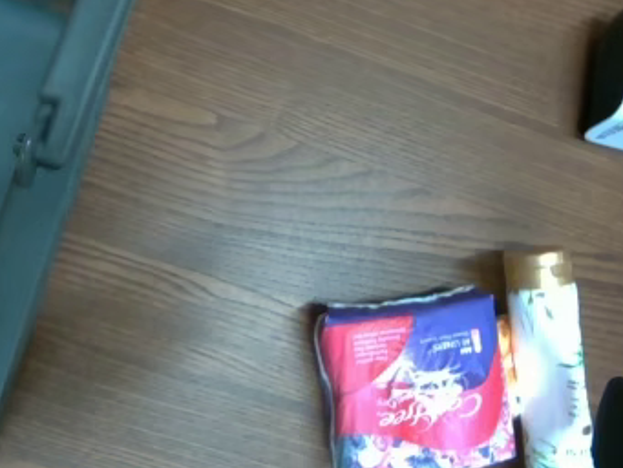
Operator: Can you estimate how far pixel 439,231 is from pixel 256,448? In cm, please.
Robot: 22
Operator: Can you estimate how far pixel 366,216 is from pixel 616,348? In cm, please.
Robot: 25
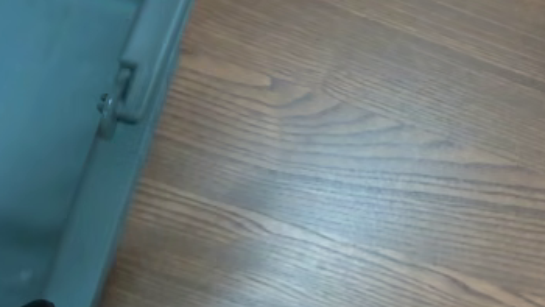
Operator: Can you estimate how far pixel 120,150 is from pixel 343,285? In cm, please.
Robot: 32
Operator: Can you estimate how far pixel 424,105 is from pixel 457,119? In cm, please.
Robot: 4
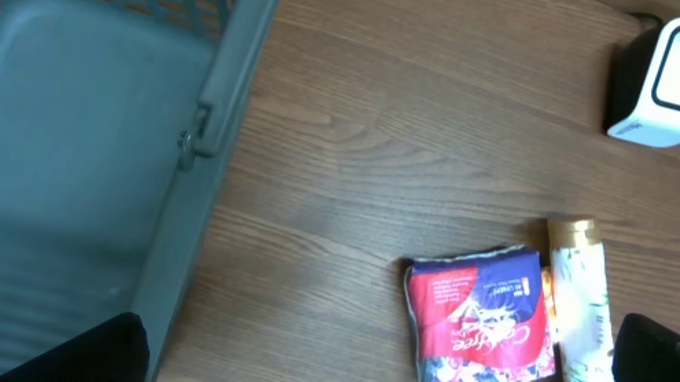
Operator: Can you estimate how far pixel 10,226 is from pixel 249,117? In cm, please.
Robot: 24
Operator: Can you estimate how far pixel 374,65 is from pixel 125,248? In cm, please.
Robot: 31
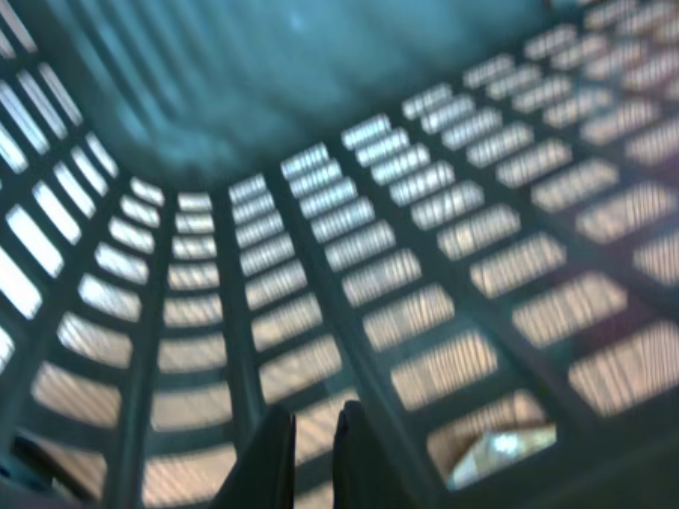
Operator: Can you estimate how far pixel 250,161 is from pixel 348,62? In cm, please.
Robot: 9
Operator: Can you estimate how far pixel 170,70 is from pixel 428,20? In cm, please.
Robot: 16
